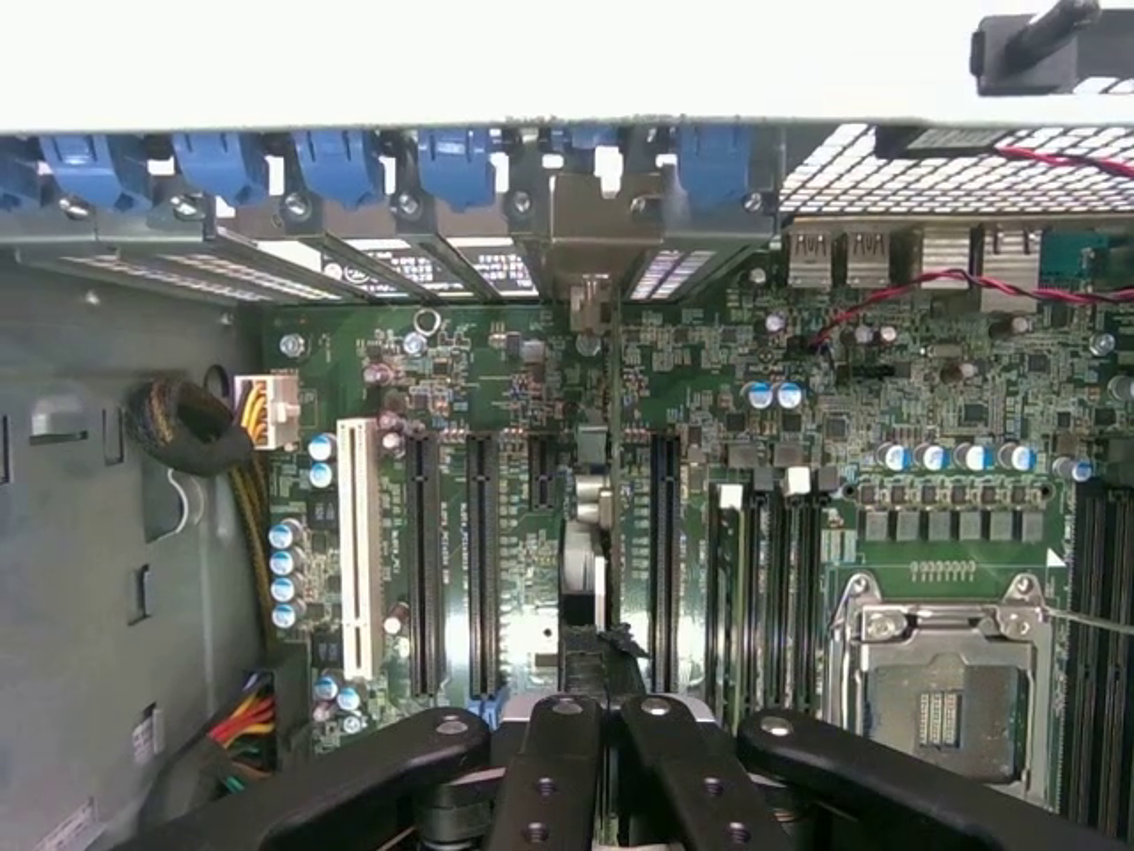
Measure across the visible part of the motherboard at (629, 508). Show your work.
True size ≈ 27.7 cm
Edges: (269, 482), (1082, 541)
Apparent size = √((1082 - 269)² + (541 - 482)²) = 815 px
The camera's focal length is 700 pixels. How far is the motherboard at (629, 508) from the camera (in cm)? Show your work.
Distance = focal length · true size / apparent size = 700 · 27.7 / 815 = 23.8 cm
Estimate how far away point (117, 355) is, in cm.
17.3
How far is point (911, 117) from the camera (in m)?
0.082
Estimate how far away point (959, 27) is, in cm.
8.1
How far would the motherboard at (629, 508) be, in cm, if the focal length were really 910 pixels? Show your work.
Distance = focal length · true size / apparent size = 910 · 27.7 / 815 = 30.9 cm
